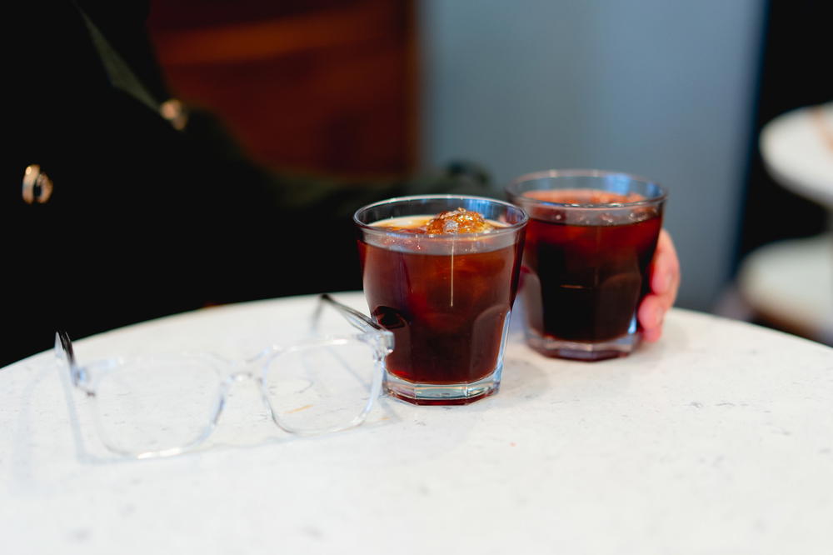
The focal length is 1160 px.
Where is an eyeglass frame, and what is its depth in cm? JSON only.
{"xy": [261, 361], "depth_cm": 52.6}
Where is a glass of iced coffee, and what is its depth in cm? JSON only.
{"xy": [441, 290], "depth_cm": 53.4}
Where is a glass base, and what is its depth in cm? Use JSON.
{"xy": [443, 390], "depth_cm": 54.8}
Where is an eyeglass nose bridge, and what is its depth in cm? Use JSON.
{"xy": [230, 387], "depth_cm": 54.8}
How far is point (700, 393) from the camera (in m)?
0.558
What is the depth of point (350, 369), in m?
0.590
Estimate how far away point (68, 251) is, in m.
0.722
